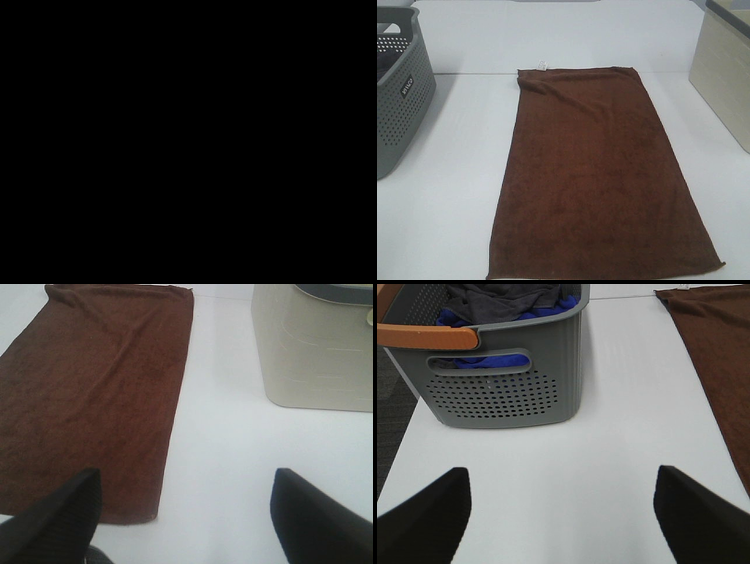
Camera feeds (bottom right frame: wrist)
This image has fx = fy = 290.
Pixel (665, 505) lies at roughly 11.1 cm from the camera.
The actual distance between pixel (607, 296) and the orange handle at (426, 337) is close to 50.6 cm.
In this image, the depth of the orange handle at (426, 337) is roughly 30.3 cm.
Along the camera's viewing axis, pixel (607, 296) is 69.5 cm out.
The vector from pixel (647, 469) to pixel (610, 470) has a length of 4.9 cm.
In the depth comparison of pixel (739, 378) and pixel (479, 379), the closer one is pixel (479, 379).
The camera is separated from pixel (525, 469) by 40.0 cm.
